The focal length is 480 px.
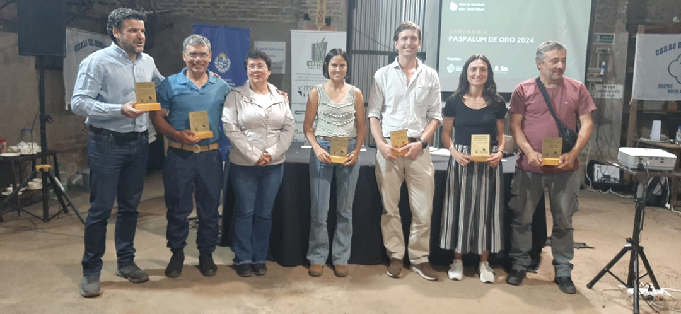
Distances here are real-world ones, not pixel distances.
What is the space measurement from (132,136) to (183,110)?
12.0 inches

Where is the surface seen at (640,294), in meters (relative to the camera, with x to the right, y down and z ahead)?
(1.76, 0.80, 2.80)

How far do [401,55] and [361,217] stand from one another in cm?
108

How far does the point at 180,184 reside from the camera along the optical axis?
2.72m

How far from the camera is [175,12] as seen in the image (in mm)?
6848

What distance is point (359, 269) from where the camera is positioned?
3172 millimetres

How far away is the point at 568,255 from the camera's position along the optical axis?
9.46 ft

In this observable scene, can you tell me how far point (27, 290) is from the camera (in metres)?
2.74

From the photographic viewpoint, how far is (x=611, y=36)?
6.21 m

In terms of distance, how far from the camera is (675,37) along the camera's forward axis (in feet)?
18.9

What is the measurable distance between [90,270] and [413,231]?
190 centimetres

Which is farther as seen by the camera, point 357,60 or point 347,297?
point 357,60

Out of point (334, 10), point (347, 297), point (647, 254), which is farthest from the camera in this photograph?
point (334, 10)

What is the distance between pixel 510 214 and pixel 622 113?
4.23m

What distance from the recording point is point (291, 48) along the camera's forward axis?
6.06 m

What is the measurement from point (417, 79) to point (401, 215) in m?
0.90

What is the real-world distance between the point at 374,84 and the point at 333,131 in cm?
41

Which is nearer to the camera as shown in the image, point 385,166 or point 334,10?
point 385,166

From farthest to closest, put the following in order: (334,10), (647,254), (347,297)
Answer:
(334,10)
(647,254)
(347,297)

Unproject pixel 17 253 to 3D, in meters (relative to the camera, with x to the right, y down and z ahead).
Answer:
(-2.29, 0.68, 3.40)

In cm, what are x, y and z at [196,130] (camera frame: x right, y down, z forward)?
(-79, -14, 261)

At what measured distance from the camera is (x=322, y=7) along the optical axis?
244 inches

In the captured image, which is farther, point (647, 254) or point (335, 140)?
point (647, 254)
